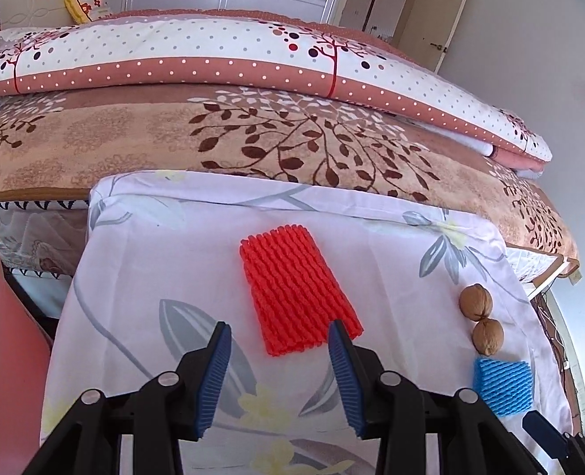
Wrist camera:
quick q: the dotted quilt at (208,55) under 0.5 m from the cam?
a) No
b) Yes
b) Yes
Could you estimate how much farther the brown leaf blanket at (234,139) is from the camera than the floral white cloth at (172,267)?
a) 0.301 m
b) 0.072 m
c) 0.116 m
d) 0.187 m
c) 0.116 m
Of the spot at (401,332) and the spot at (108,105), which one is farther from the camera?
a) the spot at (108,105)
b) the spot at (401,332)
a) the spot at (108,105)
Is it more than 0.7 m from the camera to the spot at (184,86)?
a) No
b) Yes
a) No
